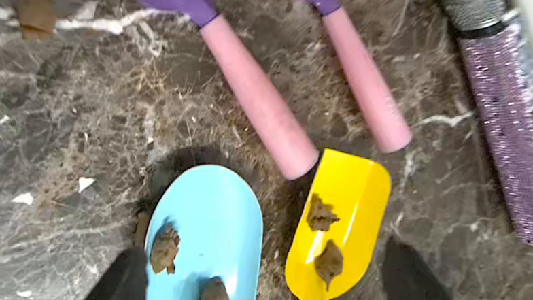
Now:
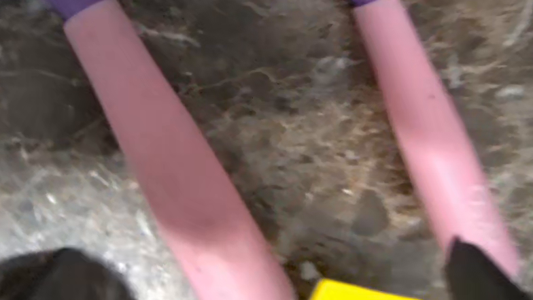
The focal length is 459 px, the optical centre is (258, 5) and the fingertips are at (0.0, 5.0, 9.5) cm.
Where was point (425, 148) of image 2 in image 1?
[364, 85]
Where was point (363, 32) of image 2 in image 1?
[328, 29]
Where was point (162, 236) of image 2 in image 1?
[246, 136]
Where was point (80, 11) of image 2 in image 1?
[209, 20]
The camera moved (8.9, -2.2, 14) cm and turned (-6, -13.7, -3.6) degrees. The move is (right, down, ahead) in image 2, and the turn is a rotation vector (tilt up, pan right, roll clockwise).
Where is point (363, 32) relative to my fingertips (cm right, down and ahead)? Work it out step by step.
In image 1: (328, 29)
Lens distortion: small
With the camera's turn undone = (328, 29) rotated by (6, 13.7, 3.6) degrees = (447, -11)
Parallax in x = 447 - 363 = 84 px
Pixels from centre = 447 - 258 = 189 px
Depth = (focal length * move right - pixels from centre * move ahead) / parallax = (459 * 8.9 - 189 * 14) / 84 = (4085.1 - 2646) / 84 = 1439.1 / 84 = 17.1 cm
Right of the camera = (x - centre x) * depth / focal length = (363 - 258) * 17.1 / 459 = 3.9 cm
Down from the camera = (y - centre y) * depth / focal length = (32 - 5) * 17.1 / 459 = 1.0 cm
Offset = (right, down, depth) - fingertips = (3.9, 1.0, 17.1) - (0.0, 5.0, 9.5) = (3.9, -4.0, 7.6) cm
Between the fingers? no
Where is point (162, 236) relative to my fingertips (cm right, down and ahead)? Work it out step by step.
In image 1: (246, 136)
Lens distortion: small
With the camera's turn undone = (246, 136) rotated by (6, 13.7, 3.6) degrees = (349, 90)
Parallax in x = 349 - 162 = 187 px
Pixels from centre = 349 - 258 = 91 px
Depth = (focal length * move right - pixels from centre * move ahead) / parallax = (459 * 8.9 - 91 * 14) / 187 = (4085.1 - 1274) / 187 = 2811.1 / 187 = 15.0 cm
Right of the camera ~ -3.2 cm
Down from the camera ~ 7.1 cm
Offset = (right, down, depth) - fingertips = (-3.2, 7.1, 15.0) - (0.0, 5.0, 9.5) = (-3.2, 2.1, 5.5) cm
Between the fingers? no
